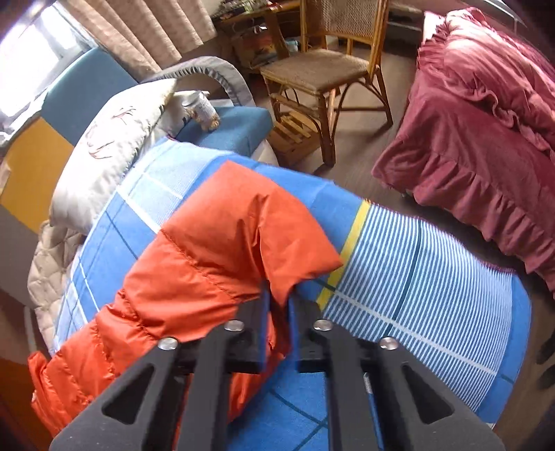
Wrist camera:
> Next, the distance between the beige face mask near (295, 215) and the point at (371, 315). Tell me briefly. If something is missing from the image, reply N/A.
N/A
> How far is the bed near (433, 271) from where the picture was taken? Tell me briefly. If something is missing from the image, reply N/A.
The depth of the bed near (433, 271) is 11.7cm.
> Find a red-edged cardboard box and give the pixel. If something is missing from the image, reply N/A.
N/A
